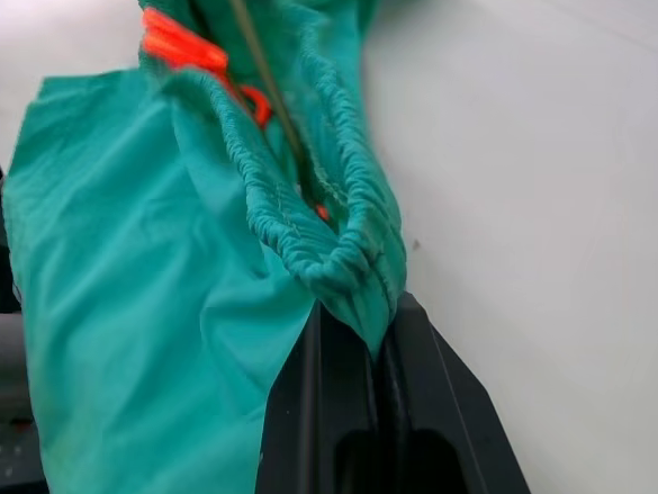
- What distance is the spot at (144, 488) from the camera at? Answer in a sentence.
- The camera is separated from the spot at (144, 488) by 13.6 cm.
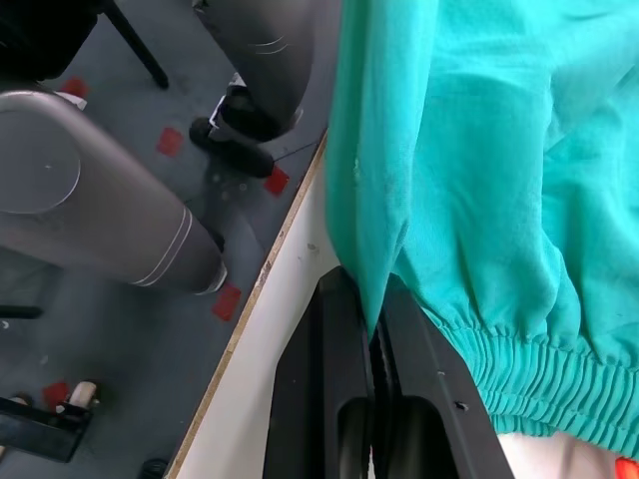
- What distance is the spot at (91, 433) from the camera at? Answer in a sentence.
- The camera is separated from the spot at (91, 433) by 77.9 cm.
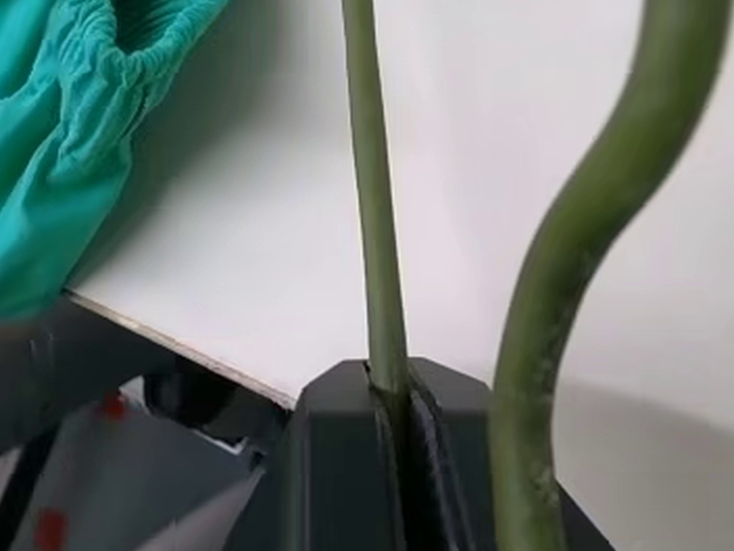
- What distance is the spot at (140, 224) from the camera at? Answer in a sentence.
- The camera is separated from the spot at (140, 224) by 16.5 cm.
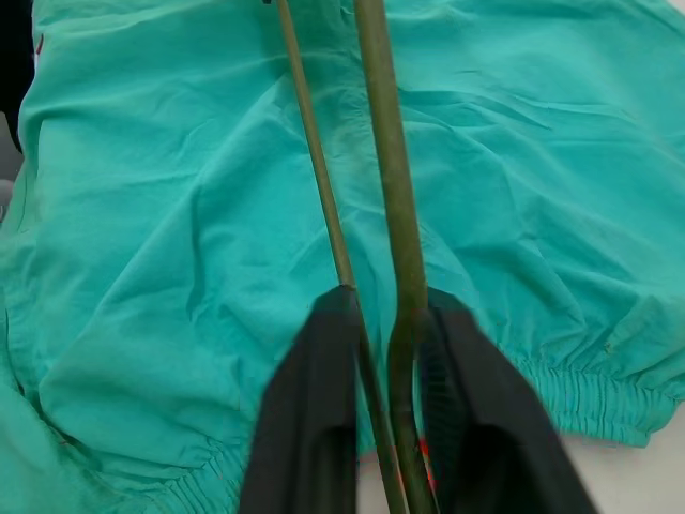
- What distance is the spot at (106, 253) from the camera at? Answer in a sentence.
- The camera is separated from the spot at (106, 253) by 18.5 cm.
